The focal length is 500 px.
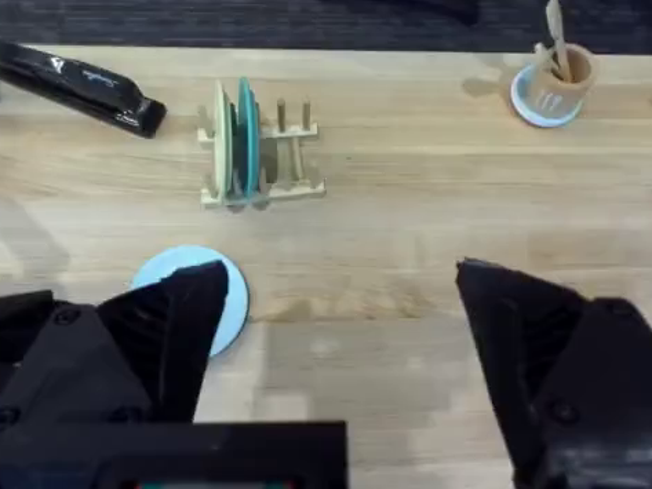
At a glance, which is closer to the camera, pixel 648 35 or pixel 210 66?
pixel 210 66

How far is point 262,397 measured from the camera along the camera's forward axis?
481mm

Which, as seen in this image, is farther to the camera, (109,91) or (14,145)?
(14,145)

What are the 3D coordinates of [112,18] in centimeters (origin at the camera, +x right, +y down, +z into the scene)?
(-66.0, -70.1, 156.4)

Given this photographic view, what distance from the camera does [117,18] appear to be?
156.5 cm

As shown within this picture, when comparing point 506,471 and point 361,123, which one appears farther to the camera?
point 361,123

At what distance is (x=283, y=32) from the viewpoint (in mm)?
1584

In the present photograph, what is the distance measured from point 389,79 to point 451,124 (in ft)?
0.294

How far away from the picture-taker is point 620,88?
0.601 metres

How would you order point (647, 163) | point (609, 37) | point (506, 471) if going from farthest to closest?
point (609, 37)
point (647, 163)
point (506, 471)

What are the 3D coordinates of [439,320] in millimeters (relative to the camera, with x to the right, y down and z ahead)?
(115, 77, 512)

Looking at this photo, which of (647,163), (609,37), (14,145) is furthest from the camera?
(609,37)

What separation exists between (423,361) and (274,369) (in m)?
0.146

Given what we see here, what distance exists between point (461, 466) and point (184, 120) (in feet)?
1.484

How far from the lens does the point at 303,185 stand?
1.757ft

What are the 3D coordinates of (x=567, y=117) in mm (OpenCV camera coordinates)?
(275, -145, 566)

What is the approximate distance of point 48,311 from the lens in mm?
347

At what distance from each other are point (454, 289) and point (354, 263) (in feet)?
0.349

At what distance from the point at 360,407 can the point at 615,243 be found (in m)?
0.331

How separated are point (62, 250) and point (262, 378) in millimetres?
236

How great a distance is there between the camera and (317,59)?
1.914ft

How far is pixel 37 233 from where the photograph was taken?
509 mm

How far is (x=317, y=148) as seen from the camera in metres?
0.554
